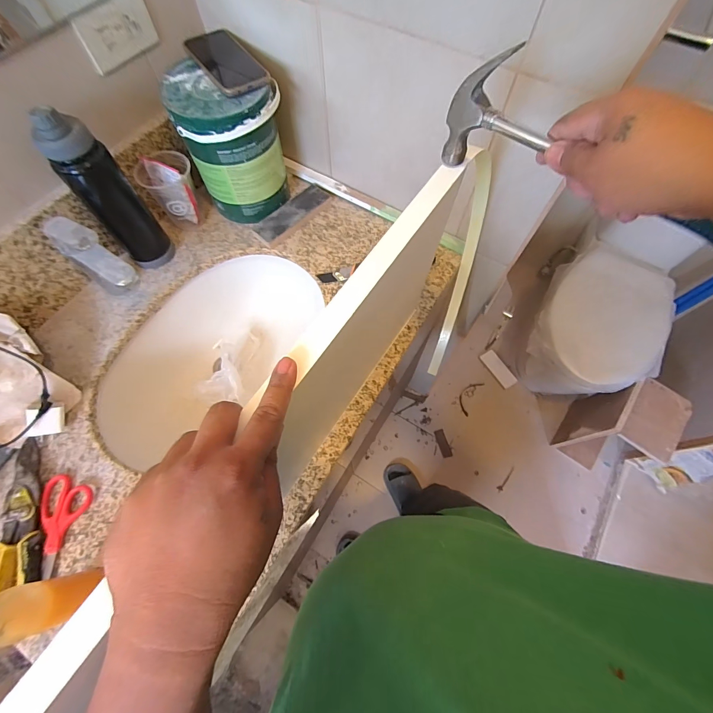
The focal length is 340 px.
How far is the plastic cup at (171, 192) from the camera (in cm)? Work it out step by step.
Endpoints: (174, 151), (174, 221)
Physical size: about 13.9 cm
Size in the image = 221 - 151 = 70 px
Distance from the camera = focal length * physical size / size in the image = 340 * 13.9 / 70 = 67.5 cm
